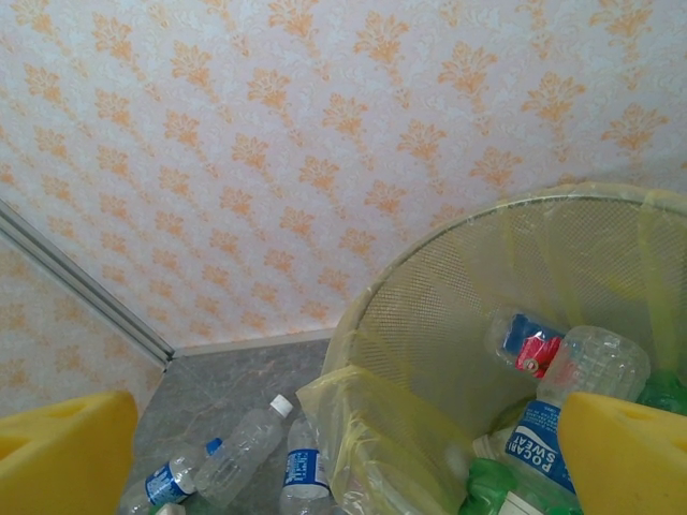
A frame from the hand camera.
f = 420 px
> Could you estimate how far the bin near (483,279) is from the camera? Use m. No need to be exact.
approx. 0.38m
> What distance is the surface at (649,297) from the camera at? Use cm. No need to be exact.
approx. 32cm
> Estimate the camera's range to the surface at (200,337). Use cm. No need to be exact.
approx. 90cm
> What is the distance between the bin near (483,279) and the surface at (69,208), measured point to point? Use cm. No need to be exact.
approx. 68cm
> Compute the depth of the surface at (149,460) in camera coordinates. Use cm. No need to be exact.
approx. 72cm
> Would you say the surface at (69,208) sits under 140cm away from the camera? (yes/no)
yes
